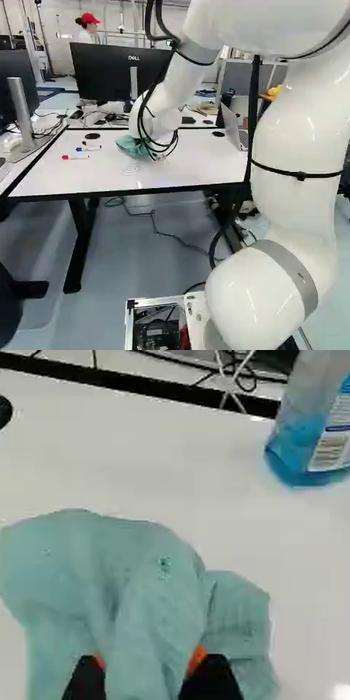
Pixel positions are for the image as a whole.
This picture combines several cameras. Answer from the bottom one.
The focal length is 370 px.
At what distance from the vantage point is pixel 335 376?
11.75 inches

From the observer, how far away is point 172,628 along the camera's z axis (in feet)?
0.419

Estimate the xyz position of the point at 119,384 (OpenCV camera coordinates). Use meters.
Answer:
(-0.071, -0.170, 0.480)

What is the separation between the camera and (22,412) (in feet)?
1.400

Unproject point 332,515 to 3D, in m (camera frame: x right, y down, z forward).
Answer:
(0.143, -0.007, 0.353)

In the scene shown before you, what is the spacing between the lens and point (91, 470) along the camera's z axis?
0.372 meters

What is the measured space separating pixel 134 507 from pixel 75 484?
64mm

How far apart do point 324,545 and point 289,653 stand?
0.359 ft

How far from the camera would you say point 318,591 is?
0.975ft

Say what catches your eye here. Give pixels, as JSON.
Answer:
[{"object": "green towel", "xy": [88, 574]}]

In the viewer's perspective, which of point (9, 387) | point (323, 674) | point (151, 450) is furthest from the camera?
point (9, 387)

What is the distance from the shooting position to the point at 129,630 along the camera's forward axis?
12.3 cm

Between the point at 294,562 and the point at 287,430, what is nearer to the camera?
the point at 294,562

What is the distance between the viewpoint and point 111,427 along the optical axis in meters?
0.417

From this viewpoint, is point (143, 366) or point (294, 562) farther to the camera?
point (143, 366)

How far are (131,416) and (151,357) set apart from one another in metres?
0.117

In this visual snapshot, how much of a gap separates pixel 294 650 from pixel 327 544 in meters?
0.109

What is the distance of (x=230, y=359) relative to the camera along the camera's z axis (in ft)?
1.540
